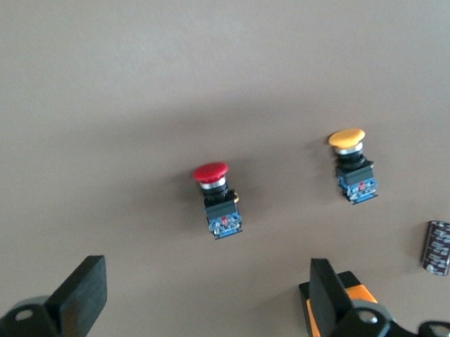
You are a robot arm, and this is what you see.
Prompt: In the image from the wrist camera, what shift lines the gripper up on the yellow-capped button located at 345,139?
A) left by 13.5 cm and up by 3.5 cm
B) right by 13.5 cm and up by 3.5 cm
C) left by 13.5 cm and down by 3.5 cm
D) right by 13.5 cm and down by 3.5 cm
Response: B)

Prompt: Is the red-capped button located at 211,172 further left than the gripper is?
A) No
B) Yes
Response: B)

Prompt: fingertips to the red-capped button located at 211,172, forward component along the tool axis only?
A) 21.3 cm
B) 32.0 cm
C) 14.2 cm
Response: A)

